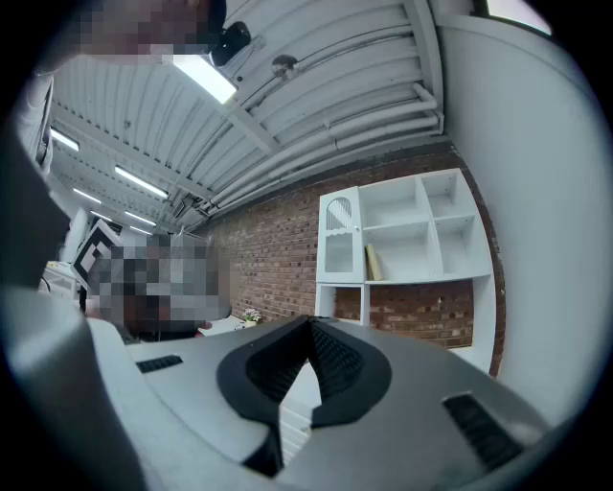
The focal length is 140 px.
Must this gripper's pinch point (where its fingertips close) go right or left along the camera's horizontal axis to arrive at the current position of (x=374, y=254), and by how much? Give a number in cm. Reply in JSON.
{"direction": "right", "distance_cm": 41.7}

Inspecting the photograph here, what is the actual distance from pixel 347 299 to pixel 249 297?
120.2 cm

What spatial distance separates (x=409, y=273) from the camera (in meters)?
0.84

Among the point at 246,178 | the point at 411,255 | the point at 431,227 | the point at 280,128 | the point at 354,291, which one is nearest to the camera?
the point at 431,227

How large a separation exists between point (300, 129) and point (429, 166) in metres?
1.45

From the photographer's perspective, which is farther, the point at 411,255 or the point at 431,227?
the point at 411,255

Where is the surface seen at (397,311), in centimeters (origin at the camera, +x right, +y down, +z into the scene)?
(63.1, 47.7, 86.5)

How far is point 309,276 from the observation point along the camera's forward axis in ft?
4.32

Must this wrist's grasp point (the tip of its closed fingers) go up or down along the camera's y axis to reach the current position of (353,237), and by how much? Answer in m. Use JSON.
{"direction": "up", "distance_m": 0.090}

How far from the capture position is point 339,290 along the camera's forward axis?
1.13m

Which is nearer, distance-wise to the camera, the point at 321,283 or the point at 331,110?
the point at 321,283

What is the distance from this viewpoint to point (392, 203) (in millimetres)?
1020

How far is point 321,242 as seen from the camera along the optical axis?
0.98 m

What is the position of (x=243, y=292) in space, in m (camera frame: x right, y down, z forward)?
(-0.825, 0.647, 1.741)

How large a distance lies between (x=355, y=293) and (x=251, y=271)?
1.31 metres

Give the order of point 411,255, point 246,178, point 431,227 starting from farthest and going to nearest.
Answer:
1. point 246,178
2. point 411,255
3. point 431,227

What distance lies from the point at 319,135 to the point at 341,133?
0.680 ft

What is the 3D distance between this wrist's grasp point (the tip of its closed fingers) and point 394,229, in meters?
0.90

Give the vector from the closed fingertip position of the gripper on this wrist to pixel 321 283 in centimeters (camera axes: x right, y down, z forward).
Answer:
(9.7, 20.1, 78.8)

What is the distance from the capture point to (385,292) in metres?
0.95

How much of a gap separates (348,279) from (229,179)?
8.855ft

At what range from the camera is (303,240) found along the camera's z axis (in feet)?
4.89

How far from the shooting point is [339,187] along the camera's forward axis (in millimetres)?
1449

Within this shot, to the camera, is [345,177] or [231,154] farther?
[231,154]

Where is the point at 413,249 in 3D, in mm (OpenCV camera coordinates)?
(732, 45, 866)

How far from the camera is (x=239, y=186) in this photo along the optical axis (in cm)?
206.1

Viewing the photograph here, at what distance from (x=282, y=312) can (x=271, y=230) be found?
980 millimetres
